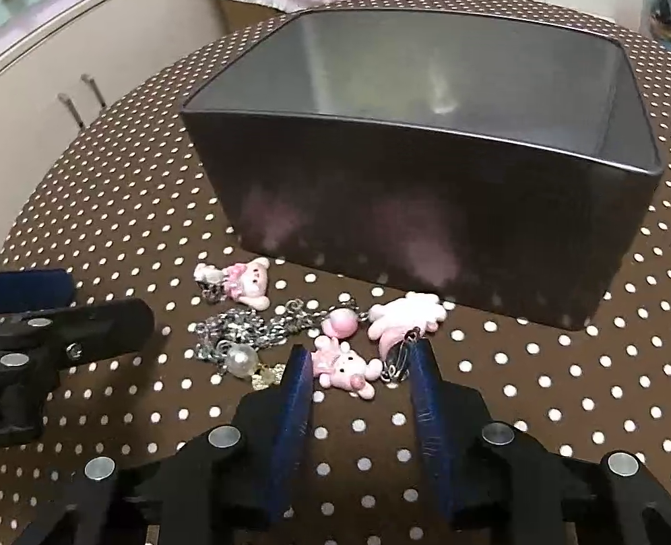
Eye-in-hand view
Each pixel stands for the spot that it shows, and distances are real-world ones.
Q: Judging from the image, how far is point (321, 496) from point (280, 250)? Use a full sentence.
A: The 3D distance between point (321, 496) and point (280, 250) comes to 0.093 m.
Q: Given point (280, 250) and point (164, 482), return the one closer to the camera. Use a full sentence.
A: Of the two, point (280, 250) and point (164, 482), the one nearest the camera is point (164, 482).
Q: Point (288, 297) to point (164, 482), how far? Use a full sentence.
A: A string stretched from point (288, 297) to point (164, 482) would measure 0.097 m.
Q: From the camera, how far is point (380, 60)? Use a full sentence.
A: Relative to the camera, point (380, 60) sits at a depth of 0.176 m.
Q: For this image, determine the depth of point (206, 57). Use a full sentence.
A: Point (206, 57) lies at roughly 0.337 m from the camera.
